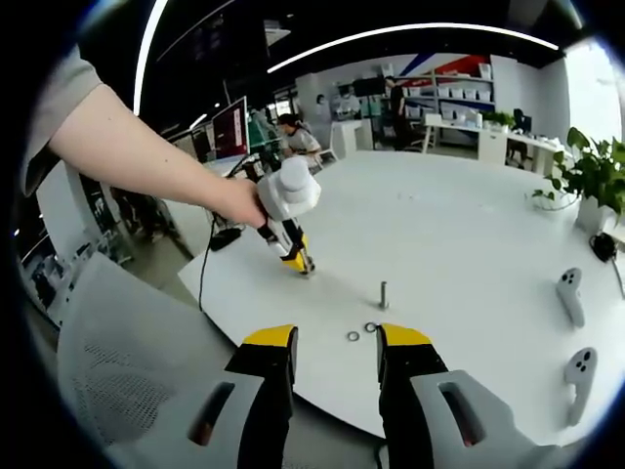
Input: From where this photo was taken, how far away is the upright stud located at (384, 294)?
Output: The camera sees the upright stud located at (384, 294) at a depth of 28.2cm.
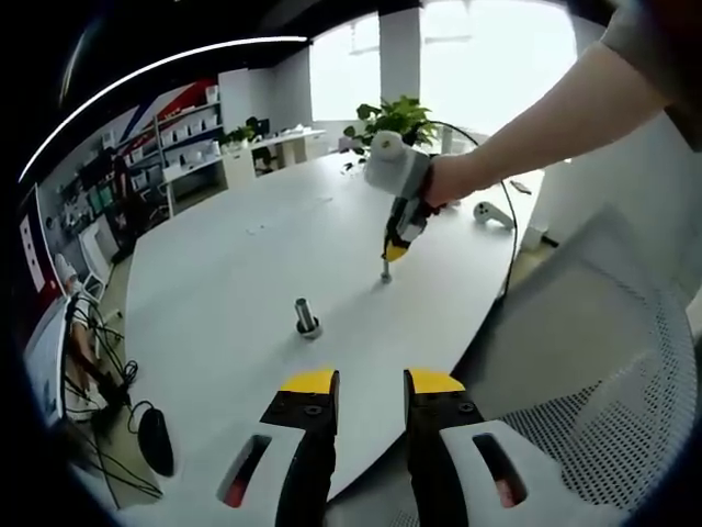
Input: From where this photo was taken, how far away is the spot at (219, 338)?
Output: The camera sees the spot at (219, 338) at a depth of 31.6cm.
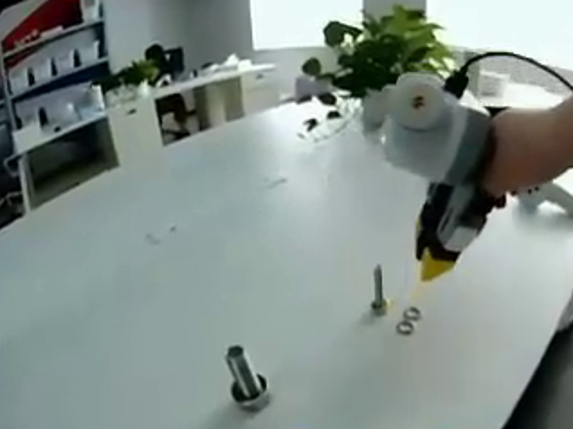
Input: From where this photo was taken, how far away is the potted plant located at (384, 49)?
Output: The camera sees the potted plant located at (384, 49) at a depth of 91.5cm.
